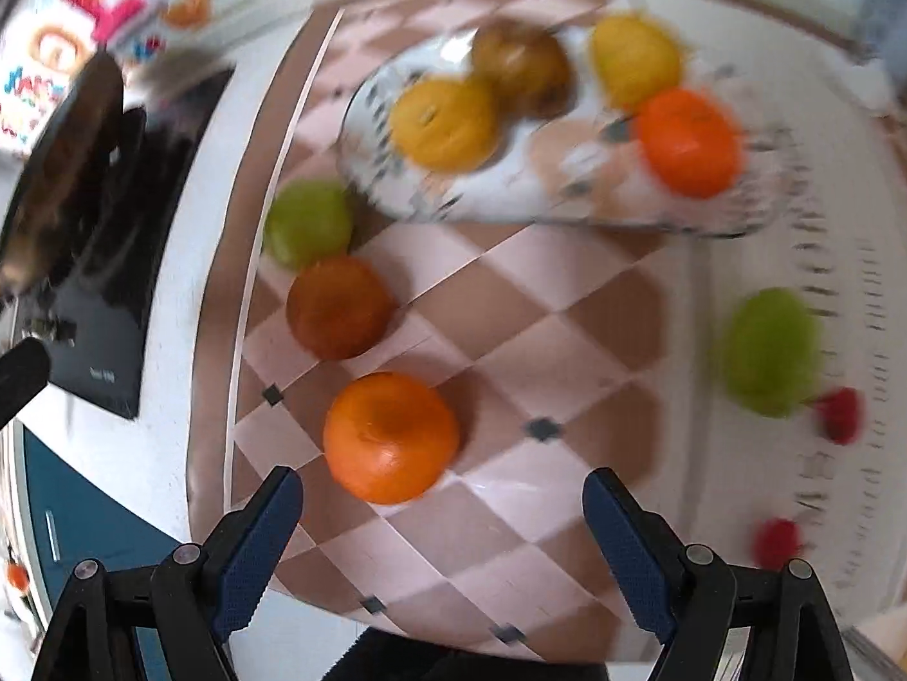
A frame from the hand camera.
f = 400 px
From this photo, how wide is the orange near x=388, y=433? I need it in mm. Answer: 59
